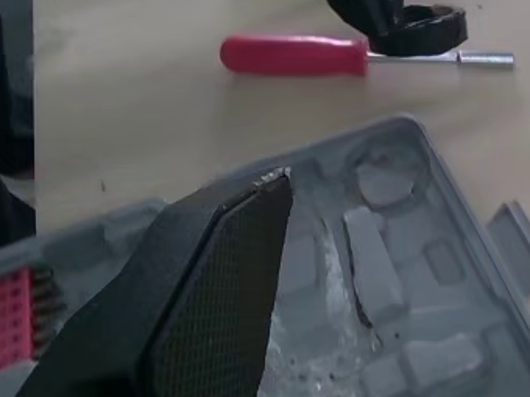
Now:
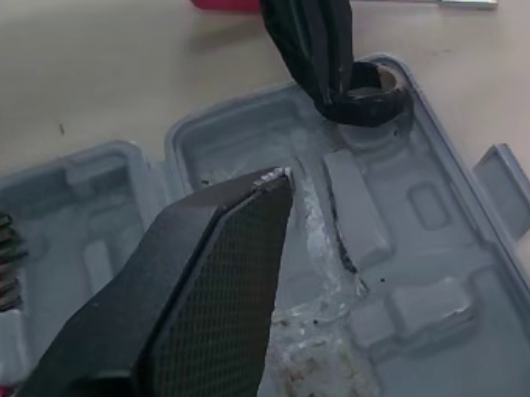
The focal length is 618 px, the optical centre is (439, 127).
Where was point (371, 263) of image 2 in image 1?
[386, 319]
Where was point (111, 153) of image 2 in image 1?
[145, 210]
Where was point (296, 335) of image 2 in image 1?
[313, 389]
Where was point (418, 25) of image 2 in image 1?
[438, 85]
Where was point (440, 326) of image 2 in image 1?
[451, 382]
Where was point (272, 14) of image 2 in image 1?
moved
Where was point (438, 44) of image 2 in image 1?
[457, 103]
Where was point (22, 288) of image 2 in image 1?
hidden
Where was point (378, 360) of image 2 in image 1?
out of view
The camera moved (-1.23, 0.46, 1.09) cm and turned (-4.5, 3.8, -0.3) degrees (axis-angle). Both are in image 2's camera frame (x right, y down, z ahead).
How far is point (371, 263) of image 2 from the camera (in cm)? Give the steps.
Same point in image 1: (386, 319)
Lens distortion: small
With the camera's turn undone = (386, 319) rotated by (4.5, -3.8, 0.3) degrees = (345, 268)
Disparity in x = 345 - 371 = -26 px
Pixels from centre = 345 - 439 = -94 px
Depth = (focal length · move right - pixels from centre · move ahead) / disparity = (618 · (-1.23) - (-94) · 1.09) / (-26) = (-760.14 - (-102.46)) / (-26) = -657.68 / (-26) = 25.3 cm
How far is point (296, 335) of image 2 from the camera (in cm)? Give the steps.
Same point in image 1: (313, 389)
Lens distortion: small
With the camera's turn undone = (313, 389) rotated by (4.5, -3.8, 0.3) degrees = (273, 336)
Disparity in x = 273 - 296 = -23 px
Pixels from centre = 273 - 439 = -166 px
Depth = (focal length · move right - pixels from centre · move ahead) / disparity = (618 · (-1.23) - (-166) · 1.09) / (-23) = (-760.14 - (-180.94)) / (-23) = -579.2 / (-23) = 25.2 cm
